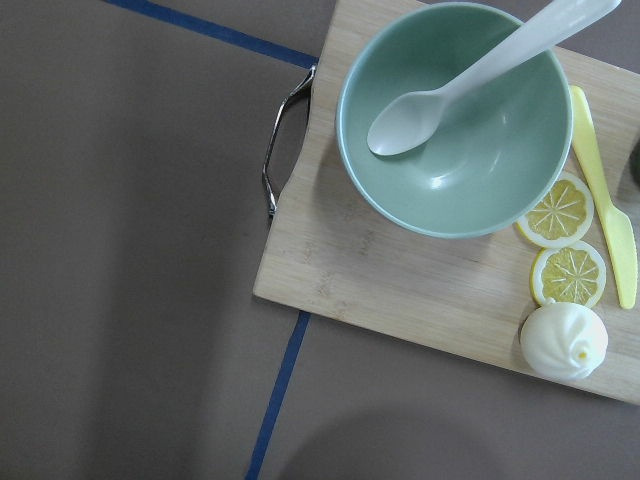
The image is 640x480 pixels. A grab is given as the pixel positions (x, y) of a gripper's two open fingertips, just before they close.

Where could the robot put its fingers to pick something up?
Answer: [[525, 382], [581, 289]]

